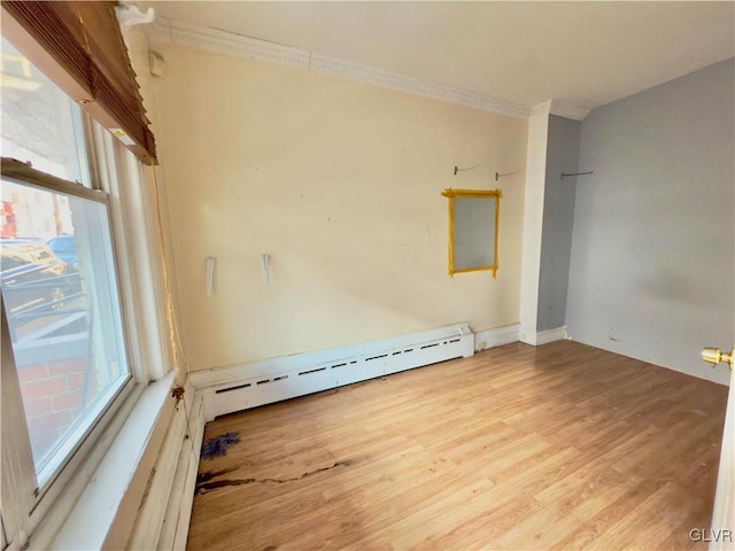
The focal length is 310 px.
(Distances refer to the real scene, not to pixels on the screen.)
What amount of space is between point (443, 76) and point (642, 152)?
202 centimetres

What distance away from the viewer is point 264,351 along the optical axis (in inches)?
92.4

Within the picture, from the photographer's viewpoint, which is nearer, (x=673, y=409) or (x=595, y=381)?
(x=673, y=409)

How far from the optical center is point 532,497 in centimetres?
148

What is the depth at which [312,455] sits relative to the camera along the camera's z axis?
5.91ft

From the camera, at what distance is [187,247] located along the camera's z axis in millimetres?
2064

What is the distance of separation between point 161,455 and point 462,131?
3.24 m

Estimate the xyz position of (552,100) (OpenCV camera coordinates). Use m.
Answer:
(1.84, -1.74, 3.04)

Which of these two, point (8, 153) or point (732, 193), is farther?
point (732, 193)

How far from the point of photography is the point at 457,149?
2.95m

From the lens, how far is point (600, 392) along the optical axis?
243 centimetres

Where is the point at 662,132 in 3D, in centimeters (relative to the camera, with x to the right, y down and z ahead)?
(262, -127, 273)

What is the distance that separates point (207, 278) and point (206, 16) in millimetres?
1596

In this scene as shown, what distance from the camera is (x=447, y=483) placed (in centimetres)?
158

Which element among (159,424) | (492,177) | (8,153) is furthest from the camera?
(492,177)

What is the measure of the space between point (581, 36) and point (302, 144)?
2051 millimetres

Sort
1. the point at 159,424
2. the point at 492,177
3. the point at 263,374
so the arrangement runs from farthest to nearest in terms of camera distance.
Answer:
the point at 492,177 > the point at 263,374 > the point at 159,424

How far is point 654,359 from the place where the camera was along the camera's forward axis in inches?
114

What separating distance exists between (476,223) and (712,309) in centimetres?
202

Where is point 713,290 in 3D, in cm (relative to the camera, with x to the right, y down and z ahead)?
(285, 13, 252)

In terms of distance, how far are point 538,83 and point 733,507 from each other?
3048 mm

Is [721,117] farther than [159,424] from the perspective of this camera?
Yes

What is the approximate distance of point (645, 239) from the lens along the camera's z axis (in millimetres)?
2902
